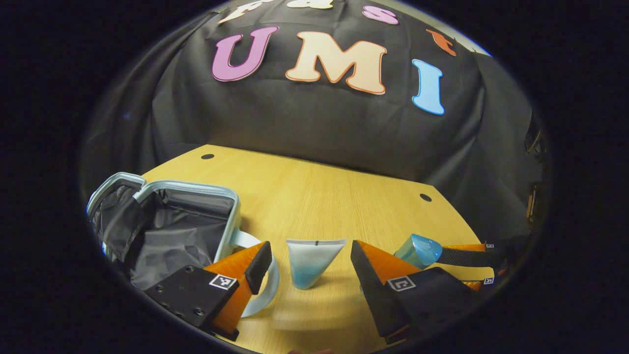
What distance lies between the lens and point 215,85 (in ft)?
1.419

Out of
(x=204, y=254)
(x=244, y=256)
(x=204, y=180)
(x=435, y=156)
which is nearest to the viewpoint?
(x=244, y=256)

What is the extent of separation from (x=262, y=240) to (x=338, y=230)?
141 millimetres

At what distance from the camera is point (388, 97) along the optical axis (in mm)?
427

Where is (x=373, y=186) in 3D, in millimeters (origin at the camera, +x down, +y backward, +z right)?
(25, -478, 186)

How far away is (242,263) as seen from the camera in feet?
0.294

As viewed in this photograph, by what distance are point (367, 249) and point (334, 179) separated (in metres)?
0.372

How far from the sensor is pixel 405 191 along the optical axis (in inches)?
19.13

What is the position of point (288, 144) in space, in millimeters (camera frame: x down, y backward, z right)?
(-146, -559, -97)

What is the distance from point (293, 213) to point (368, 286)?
0.244 meters

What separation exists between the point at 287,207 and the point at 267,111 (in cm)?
40.1

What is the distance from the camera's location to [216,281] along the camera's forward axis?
0.182 feet

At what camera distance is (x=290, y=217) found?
0.296 m

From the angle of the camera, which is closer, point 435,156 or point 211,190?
point 211,190

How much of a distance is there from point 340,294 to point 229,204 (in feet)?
0.745

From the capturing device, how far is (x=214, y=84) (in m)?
0.430

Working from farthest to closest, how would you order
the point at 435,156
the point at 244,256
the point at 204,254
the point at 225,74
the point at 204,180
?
1. the point at 435,156
2. the point at 225,74
3. the point at 204,180
4. the point at 204,254
5. the point at 244,256

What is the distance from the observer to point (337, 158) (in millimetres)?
564

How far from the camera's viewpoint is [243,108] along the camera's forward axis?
493 mm

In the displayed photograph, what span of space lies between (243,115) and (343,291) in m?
0.650

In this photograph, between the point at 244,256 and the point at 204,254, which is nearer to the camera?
the point at 244,256

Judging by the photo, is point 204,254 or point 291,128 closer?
point 204,254

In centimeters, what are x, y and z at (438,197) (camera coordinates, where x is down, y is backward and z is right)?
(8.0, -48.5, 49.4)
